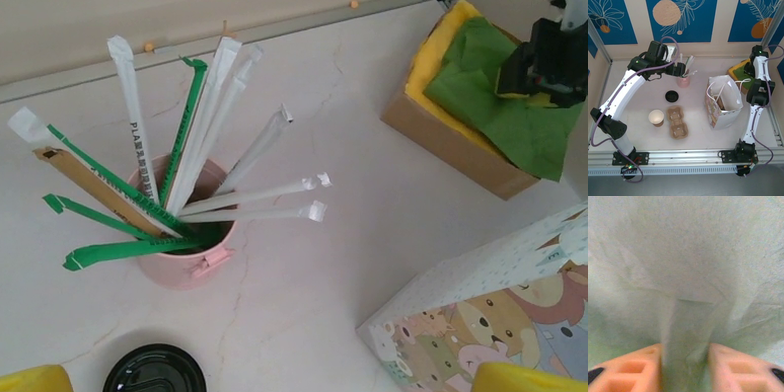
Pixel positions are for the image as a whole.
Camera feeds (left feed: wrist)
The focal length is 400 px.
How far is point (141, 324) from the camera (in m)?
0.39
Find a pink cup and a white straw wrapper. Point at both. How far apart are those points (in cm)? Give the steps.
Pink cup: pixel (182, 266), depth ≈ 32.7 cm
White straw wrapper: pixel (139, 136), depth ≈ 29.5 cm
Difference in the image plane ≈ 10.3 cm
Depth difference = 32.7 - 29.5 = 3.2 cm
Distance = √(difference in the image plane² + depth difference²) = √(10.3² + 3.2²) = 10.8 cm
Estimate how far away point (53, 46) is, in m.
0.45
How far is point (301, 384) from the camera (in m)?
0.40
